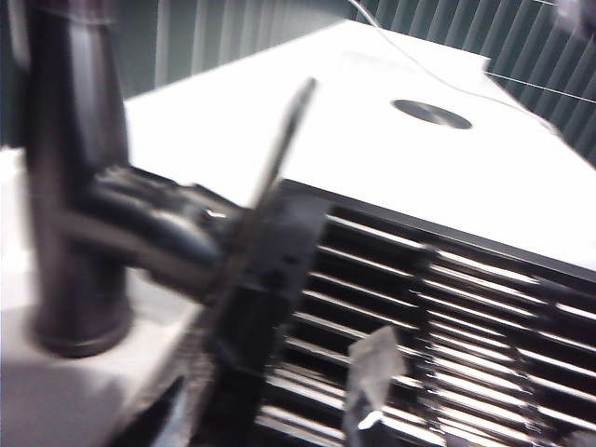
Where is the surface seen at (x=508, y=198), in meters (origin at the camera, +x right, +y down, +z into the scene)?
(0.250, -0.032, 0.523)

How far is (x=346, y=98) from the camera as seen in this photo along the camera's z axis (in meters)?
0.792

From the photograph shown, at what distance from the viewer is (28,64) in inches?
5.51

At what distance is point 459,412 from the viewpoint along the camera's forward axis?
0.306 meters

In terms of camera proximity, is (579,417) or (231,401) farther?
(579,417)

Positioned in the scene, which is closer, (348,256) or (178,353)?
(178,353)

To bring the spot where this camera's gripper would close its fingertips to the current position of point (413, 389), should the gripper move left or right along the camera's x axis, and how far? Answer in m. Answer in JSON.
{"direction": "right", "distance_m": 0.088}

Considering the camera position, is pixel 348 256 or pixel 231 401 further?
pixel 348 256

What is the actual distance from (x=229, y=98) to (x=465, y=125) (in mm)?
495

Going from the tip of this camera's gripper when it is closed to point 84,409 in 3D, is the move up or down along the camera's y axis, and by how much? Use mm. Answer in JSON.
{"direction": "down", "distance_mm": 38}

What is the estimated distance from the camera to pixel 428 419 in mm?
293

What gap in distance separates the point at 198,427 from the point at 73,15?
16.5 cm

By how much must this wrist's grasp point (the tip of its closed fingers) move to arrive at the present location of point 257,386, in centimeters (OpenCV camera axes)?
(-1.4, 4.1, 11.0)

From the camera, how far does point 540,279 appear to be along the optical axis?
1.205ft

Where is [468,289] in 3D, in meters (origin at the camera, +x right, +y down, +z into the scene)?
(0.146, 0.058, 0.380)

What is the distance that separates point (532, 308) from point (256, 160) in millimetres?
295

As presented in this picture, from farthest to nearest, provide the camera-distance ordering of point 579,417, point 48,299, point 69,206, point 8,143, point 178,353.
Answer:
point 579,417, point 8,143, point 178,353, point 48,299, point 69,206

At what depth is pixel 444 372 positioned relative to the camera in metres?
0.335

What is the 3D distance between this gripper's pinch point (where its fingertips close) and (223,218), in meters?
0.076

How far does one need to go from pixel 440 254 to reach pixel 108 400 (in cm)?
28.5

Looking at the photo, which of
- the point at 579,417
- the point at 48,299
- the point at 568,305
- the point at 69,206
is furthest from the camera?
the point at 568,305

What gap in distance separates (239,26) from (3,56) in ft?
1.193

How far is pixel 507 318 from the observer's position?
38.3 centimetres

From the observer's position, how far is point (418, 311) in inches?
15.41

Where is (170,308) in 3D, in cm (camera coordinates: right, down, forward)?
(-7.4, 4.6, 23.3)

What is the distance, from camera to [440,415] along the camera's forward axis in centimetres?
29.9

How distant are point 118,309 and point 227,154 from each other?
0.261 meters
